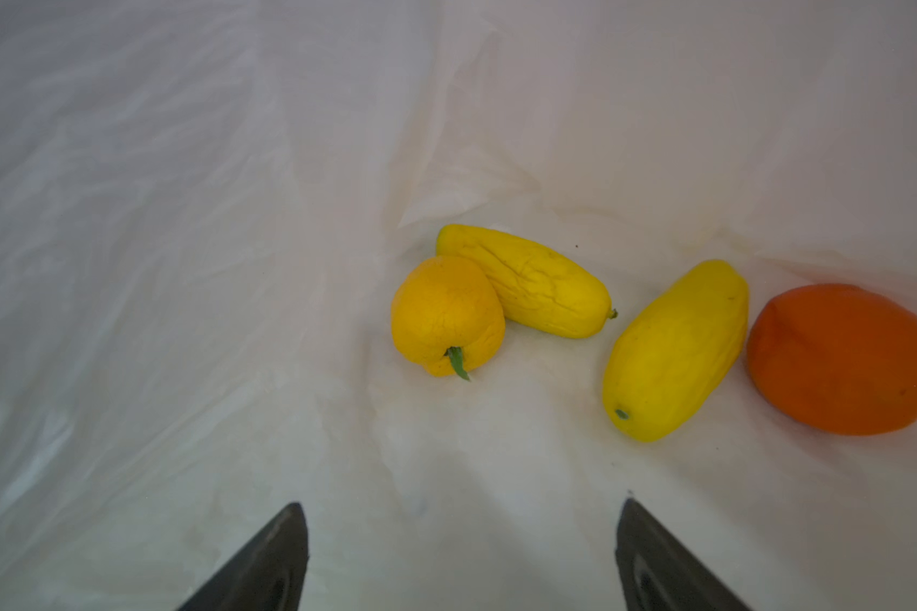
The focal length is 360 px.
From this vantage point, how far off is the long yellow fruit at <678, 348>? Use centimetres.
Around 19.2 centimetres.
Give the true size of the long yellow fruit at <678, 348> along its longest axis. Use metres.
Around 0.116 metres.
